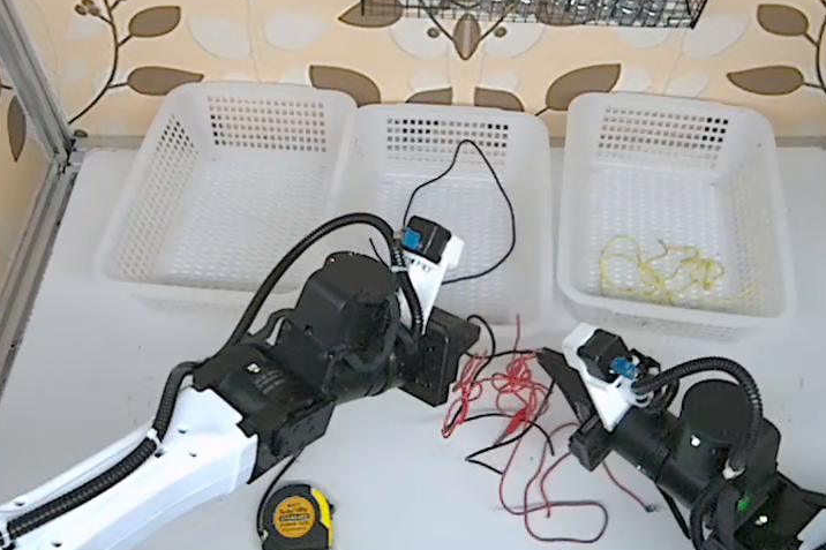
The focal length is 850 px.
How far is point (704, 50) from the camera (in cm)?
113.8
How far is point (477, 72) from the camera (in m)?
1.170
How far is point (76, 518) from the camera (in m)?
0.466
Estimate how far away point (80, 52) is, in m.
1.145
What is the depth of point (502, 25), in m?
1.111
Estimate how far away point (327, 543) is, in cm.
84.0
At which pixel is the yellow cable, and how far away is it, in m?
(676, 275), 1.058 m
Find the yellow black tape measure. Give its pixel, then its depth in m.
(300, 520), 0.852 m
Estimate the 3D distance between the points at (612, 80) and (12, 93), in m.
0.821
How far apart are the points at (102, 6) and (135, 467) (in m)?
0.761
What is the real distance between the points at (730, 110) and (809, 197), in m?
0.173
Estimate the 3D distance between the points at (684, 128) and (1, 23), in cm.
90.0
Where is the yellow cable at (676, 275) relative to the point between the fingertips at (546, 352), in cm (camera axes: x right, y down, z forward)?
20.3, -5.9, 25.5
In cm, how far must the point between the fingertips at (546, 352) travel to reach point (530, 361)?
2.2
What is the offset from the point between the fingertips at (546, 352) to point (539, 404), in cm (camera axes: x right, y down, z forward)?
0.4, 6.4, 7.0
